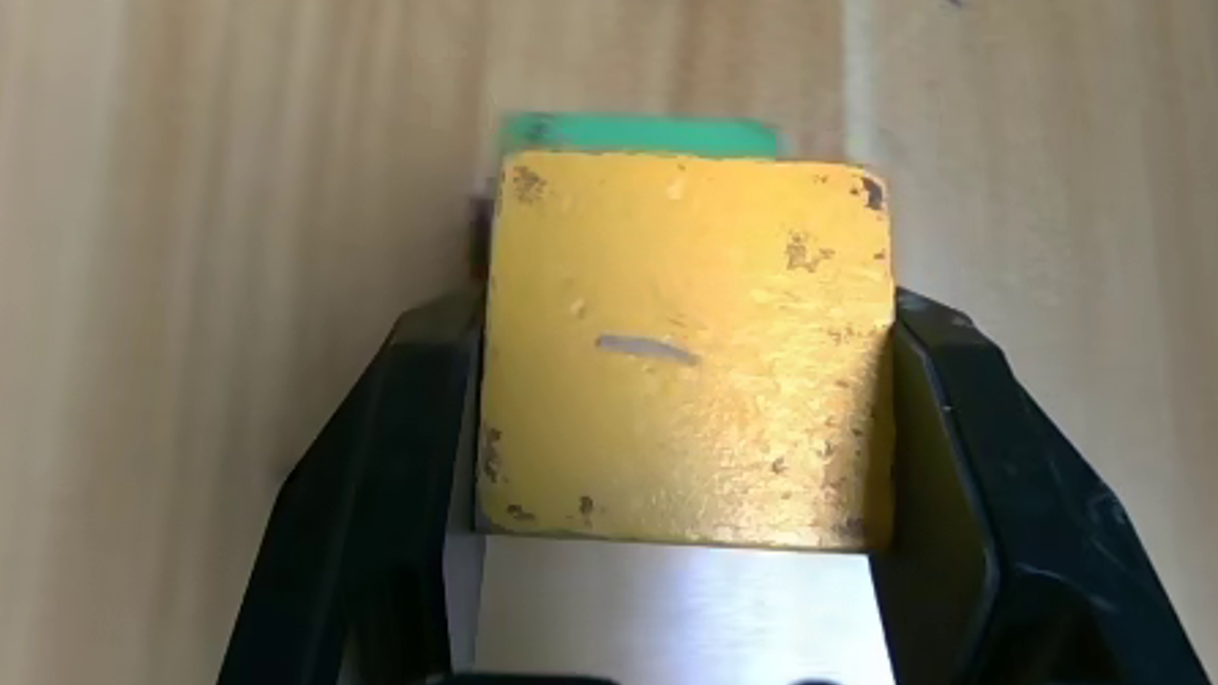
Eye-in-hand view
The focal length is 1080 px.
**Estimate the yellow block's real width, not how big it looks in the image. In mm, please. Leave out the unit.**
40

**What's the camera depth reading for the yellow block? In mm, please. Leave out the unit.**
108

